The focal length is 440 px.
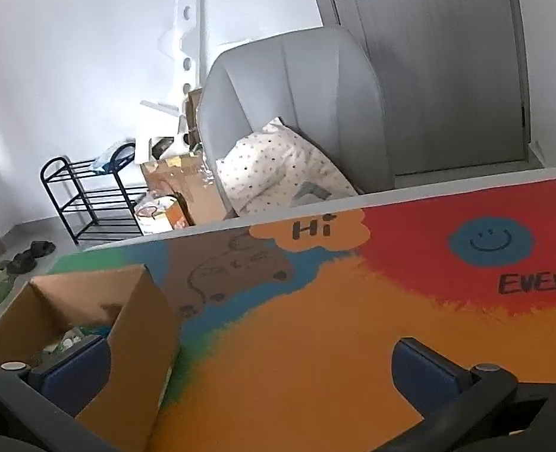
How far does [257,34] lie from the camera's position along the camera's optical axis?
1861 mm

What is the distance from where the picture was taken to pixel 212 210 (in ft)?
6.64

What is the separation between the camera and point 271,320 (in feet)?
1.44

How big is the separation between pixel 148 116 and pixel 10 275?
1.41 meters

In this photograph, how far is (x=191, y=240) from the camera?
625 mm

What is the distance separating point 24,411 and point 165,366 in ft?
1.05

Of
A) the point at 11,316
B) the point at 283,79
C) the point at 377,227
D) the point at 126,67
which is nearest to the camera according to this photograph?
the point at 11,316

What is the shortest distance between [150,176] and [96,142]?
0.58 metres

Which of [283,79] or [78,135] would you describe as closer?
[283,79]

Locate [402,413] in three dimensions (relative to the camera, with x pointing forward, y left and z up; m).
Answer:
(0.309, -0.097, -0.142)

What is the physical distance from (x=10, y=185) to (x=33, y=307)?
2.69 metres

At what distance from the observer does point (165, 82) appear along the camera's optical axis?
204.0 cm

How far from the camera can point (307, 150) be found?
1.08 meters

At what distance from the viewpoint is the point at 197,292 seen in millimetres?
515

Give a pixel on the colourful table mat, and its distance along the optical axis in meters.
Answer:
(295, 376), 0.370 meters

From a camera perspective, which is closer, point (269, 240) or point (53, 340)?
point (53, 340)

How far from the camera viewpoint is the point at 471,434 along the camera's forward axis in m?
0.07

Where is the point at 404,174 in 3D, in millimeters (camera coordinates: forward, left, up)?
(2119, -624, 253)
